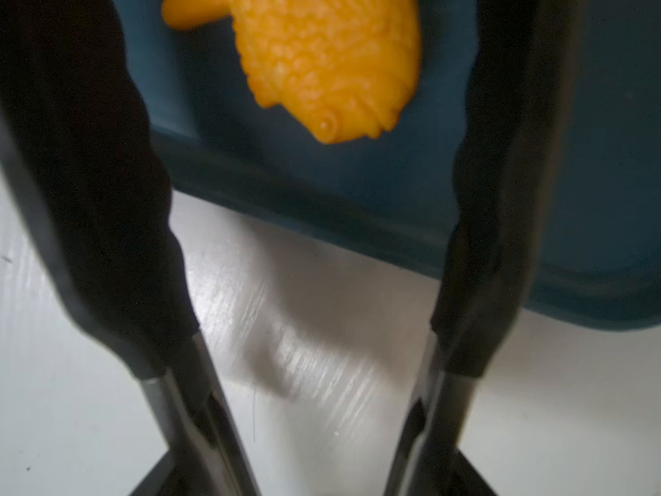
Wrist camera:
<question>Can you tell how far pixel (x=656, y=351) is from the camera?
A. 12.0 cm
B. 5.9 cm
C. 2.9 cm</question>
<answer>A.</answer>
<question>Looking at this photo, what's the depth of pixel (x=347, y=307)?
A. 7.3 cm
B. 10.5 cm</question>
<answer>B.</answer>
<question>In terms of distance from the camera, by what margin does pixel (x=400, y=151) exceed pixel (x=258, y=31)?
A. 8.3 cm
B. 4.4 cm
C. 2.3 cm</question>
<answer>C.</answer>
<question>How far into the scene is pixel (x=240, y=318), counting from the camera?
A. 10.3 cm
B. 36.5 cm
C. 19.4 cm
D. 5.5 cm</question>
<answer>A.</answer>
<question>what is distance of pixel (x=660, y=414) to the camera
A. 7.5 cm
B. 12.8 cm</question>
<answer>B.</answer>
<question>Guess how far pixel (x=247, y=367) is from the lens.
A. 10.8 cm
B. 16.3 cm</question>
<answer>A.</answer>
